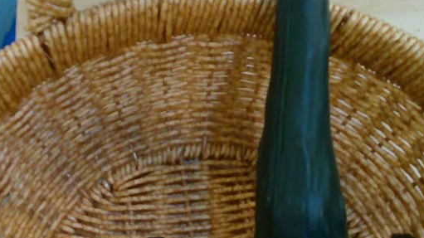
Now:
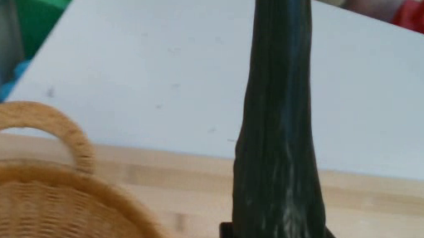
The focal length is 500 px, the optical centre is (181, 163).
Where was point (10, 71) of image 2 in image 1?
out of view
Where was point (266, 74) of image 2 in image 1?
moved
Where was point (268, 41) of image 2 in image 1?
moved
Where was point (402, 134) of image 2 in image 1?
out of view
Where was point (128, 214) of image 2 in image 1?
[375, 69]
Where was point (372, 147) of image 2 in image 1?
out of view
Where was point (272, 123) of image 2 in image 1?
moved
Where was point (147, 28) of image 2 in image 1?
out of view
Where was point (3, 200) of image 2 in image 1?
[126, 82]
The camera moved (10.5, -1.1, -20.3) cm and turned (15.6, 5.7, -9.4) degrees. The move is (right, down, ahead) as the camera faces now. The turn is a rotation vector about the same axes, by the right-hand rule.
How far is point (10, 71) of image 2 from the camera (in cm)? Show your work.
In image 1: out of view, so can't triangulate
Depth by eye: about 94.1 cm
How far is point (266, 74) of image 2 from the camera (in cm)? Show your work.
In image 1: it moved, so can't triangulate
Depth by eye: about 15.9 cm
